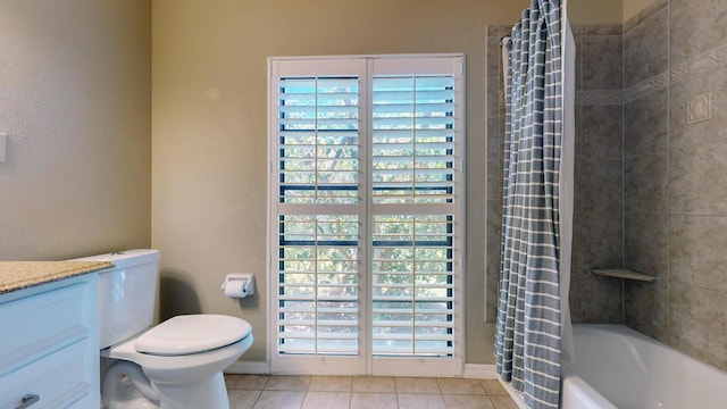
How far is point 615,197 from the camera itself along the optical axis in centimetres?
176

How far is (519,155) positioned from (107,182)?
82.4 inches

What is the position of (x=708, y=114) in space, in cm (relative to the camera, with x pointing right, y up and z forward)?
(148, 39, 131)

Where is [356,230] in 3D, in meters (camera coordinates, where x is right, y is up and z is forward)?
(-0.04, -0.15, 1.82)

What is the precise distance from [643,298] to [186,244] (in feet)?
8.61

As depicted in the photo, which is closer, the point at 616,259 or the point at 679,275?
the point at 679,275

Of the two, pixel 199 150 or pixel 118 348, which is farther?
pixel 199 150

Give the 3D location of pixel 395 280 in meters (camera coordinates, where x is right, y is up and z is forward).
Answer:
(0.19, -0.45, 1.81)

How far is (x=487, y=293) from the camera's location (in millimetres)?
1819

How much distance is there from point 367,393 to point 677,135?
2.01m

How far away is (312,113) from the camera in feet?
6.07

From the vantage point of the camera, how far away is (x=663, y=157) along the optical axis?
1518mm

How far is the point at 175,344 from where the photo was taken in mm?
1280

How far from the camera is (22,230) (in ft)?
4.03

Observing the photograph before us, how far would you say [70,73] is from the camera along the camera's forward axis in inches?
55.7

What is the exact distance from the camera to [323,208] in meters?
1.84

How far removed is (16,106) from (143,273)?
85cm

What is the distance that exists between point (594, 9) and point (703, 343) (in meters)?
1.82

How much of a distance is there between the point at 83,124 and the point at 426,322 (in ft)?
6.72

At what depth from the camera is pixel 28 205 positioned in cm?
125

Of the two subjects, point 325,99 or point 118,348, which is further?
point 325,99
